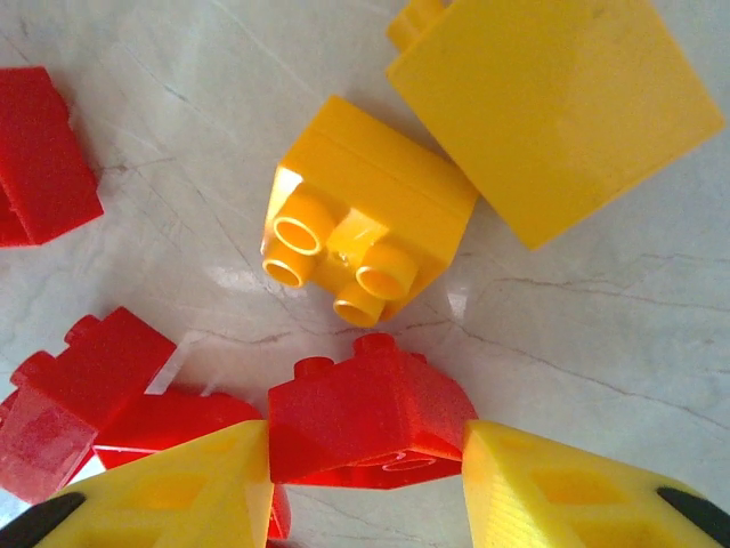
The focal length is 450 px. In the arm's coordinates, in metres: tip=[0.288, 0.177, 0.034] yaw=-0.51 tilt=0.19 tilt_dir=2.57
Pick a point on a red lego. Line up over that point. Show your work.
Red lego: at (373, 421)
Spot straight below the gripper: (366, 444)
Offset right in the picture ≈ 0.001 m
Offset up in the picture ≈ 0.010 m
Picture right, in the arm's axes = (cos(yaw), sin(yaw)) = (cos(-0.51), sin(-0.51)) = (0.873, -0.488)
Picture up, in the arm's axes = (-sin(yaw), cos(yaw)) = (0.488, 0.873)
Move = offset right * picture right + offset up * picture up = 0.001 * (0.873, -0.488) + 0.010 * (0.488, 0.873) = (0.006, 0.008) m
Target = tip + move = (0.288, 0.177) + (0.006, 0.008) = (0.294, 0.185) m
Distance to move = sqrt(0.006^2 + 0.008^2) = 0.010 m
Lined up already (within 0.02 m)? 0.010 < 0.02, so yes
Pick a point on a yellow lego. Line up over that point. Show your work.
Yellow lego: at (561, 102)
Spot straight below the gripper: (366, 444)
Offset right in the picture ≈ 0.027 m
Offset up in the picture ≈ 0.066 m
Picture right, in the arm's axes = (cos(yaw), sin(yaw)) = (cos(-0.51), sin(-0.51)) = (0.873, -0.488)
Picture up, in the arm's axes = (-sin(yaw), cos(yaw)) = (0.488, 0.873)
Move = offset right * picture right + offset up * picture up = 0.027 * (0.873, -0.488) + 0.066 * (0.488, 0.873) = (0.056, 0.044) m
Target = tip + move = (0.288, 0.177) + (0.056, 0.044) = (0.344, 0.221) m
Distance to move = sqrt(0.056^2 + 0.044^2) = 0.071 m
Lined up already (within 0.02 m)? 0.071 >= 0.02, so no
